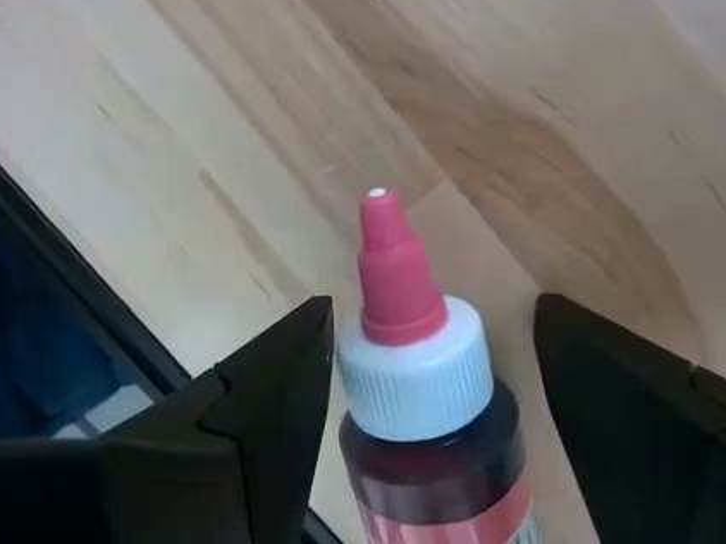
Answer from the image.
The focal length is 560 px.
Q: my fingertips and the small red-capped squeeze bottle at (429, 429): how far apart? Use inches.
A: ~0.9 in.
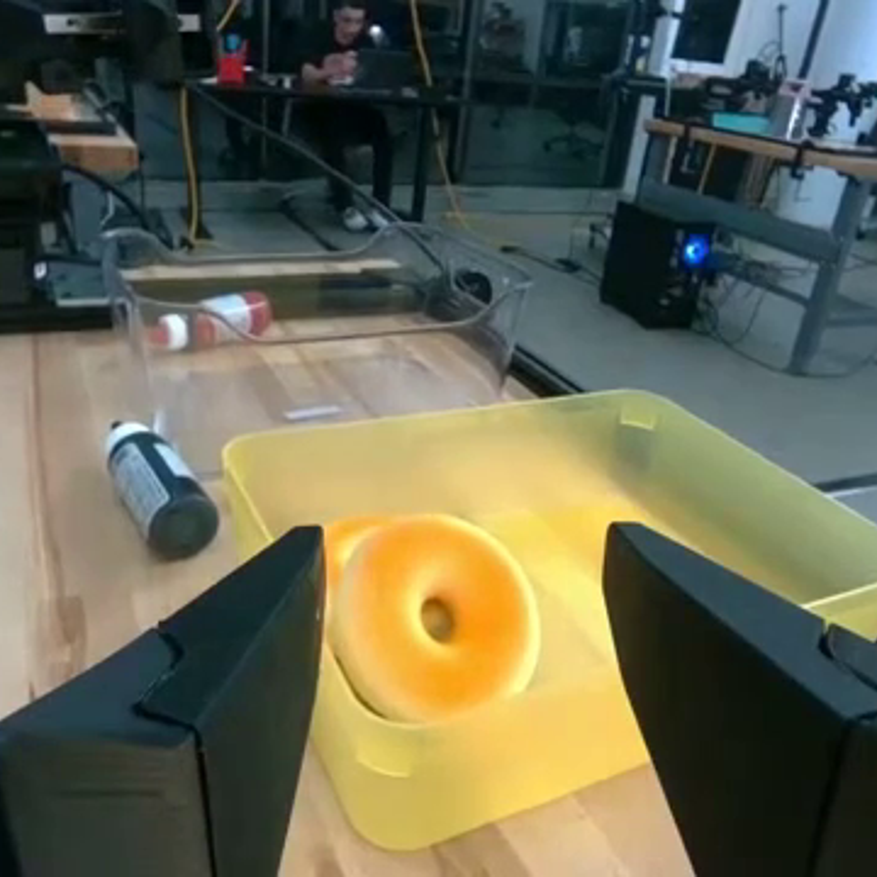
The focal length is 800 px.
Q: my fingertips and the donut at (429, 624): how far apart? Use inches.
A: ~7.9 in.
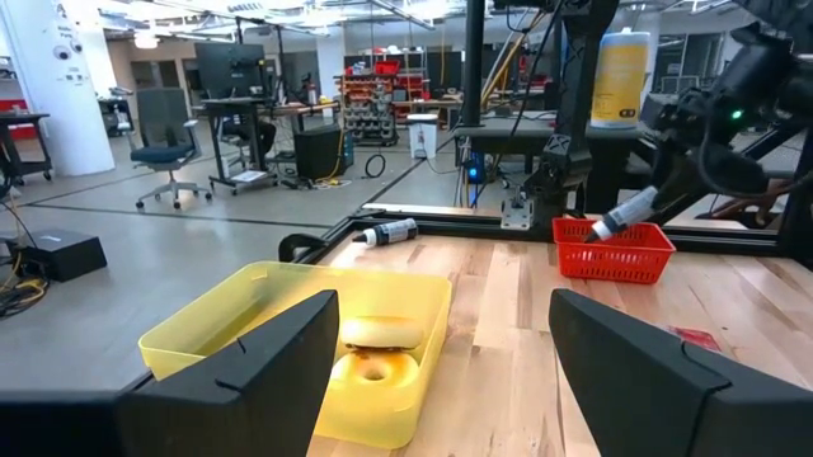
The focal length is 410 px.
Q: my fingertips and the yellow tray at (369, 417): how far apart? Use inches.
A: ~9.4 in.
